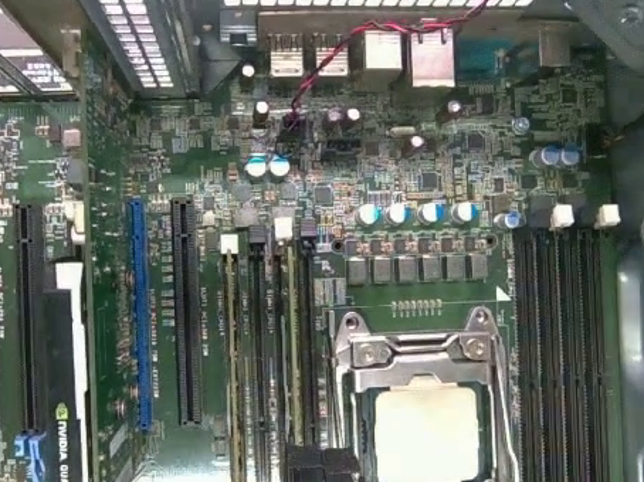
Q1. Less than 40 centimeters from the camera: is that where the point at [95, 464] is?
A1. yes

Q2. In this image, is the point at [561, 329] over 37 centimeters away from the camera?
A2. no

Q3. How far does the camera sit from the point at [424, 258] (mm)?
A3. 235 millimeters

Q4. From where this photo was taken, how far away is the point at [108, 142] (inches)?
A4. 7.0 inches

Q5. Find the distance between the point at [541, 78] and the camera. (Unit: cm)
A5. 24.4 centimeters

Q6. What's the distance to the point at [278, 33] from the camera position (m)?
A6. 0.215 meters

